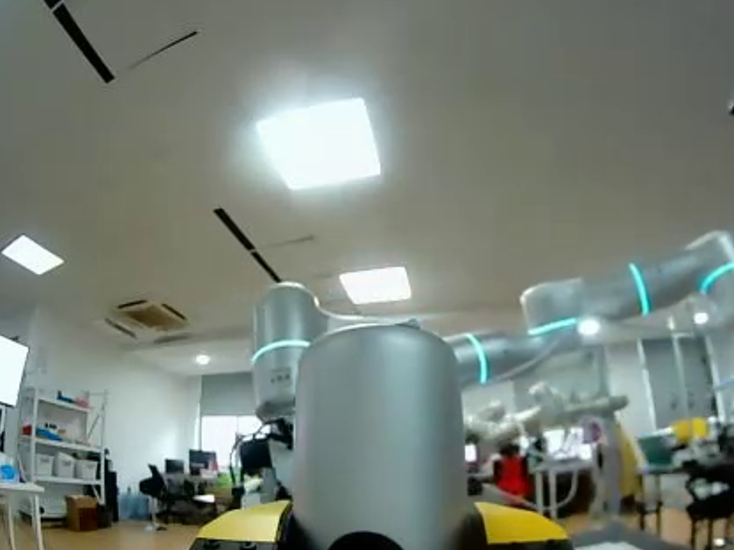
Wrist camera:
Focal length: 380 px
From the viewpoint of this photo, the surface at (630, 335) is 4.43 m away.
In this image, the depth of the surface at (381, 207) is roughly 2.67 m.
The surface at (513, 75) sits 1.67 m from the camera.
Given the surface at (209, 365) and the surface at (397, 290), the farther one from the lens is the surface at (209, 365).
